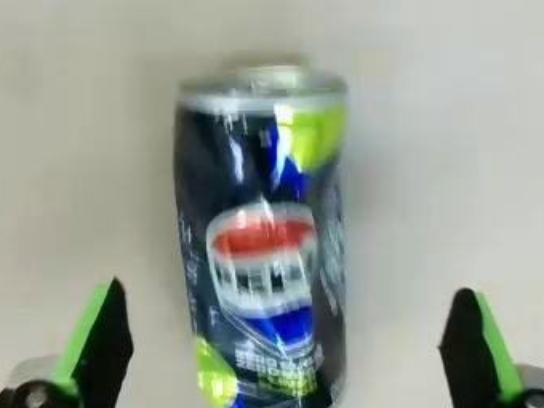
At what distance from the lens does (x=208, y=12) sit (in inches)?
7.05

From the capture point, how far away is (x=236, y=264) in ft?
0.528

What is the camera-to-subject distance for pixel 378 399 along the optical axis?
0.245 metres

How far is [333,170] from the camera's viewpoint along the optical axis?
0.531ft

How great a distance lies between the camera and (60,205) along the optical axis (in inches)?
7.76

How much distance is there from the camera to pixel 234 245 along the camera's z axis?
0.520 feet

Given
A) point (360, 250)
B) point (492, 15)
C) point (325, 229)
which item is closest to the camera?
point (325, 229)

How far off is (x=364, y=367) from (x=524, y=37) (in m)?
0.146

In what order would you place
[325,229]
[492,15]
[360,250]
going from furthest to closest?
[360,250]
[492,15]
[325,229]

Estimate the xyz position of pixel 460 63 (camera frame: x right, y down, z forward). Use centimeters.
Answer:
(6.7, -4.9, 19.4)

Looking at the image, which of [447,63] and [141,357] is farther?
[141,357]

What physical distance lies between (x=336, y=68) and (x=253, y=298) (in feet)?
0.267

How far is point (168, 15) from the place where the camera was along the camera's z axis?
0.178 m

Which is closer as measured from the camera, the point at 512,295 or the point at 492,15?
the point at 492,15

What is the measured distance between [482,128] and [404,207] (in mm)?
41

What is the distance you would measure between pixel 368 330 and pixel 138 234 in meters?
0.099

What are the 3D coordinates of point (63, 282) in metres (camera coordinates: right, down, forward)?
(-0.078, 0.030, 0.208)

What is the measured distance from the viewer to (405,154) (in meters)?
0.204

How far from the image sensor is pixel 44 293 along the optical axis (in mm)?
209

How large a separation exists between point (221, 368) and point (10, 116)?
0.361 feet

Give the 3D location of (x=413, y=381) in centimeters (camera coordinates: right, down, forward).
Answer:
(6.2, 7.8, 24.3)

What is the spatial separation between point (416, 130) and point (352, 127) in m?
0.024
